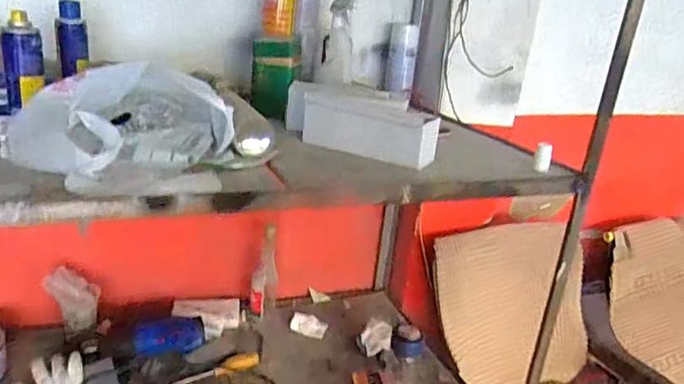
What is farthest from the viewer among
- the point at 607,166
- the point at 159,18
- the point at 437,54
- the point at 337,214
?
the point at 607,166

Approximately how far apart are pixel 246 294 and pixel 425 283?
18.65 inches

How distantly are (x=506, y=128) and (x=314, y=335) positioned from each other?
0.737 metres

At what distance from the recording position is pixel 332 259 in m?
1.513

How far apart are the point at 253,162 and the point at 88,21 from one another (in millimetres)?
500

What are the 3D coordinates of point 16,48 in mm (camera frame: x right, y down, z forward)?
(-455, -201, 747)

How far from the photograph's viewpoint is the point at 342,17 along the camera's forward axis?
3.474 ft

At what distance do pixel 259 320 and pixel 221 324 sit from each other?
0.318ft

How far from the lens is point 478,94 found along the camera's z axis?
4.573 feet

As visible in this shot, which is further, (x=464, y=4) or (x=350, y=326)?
(x=350, y=326)

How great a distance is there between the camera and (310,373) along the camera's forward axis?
1.179 meters

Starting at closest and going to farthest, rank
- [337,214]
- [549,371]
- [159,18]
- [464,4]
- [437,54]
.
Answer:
[159,18], [464,4], [437,54], [337,214], [549,371]

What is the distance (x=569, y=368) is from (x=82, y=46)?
1555 mm

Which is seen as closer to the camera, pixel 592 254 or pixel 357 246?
pixel 357 246

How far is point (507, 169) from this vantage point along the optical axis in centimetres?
105.2

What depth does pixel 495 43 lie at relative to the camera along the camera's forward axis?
1310mm

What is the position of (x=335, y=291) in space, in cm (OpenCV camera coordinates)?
(-1.7, 27.3, 146.5)

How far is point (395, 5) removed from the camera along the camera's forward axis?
4.119 ft

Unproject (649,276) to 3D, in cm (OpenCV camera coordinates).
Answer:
(113.3, 31.1, 196.7)

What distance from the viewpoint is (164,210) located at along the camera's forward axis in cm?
61.0

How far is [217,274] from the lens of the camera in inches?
53.64

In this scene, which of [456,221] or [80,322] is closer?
[80,322]

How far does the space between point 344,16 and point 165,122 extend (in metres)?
0.441
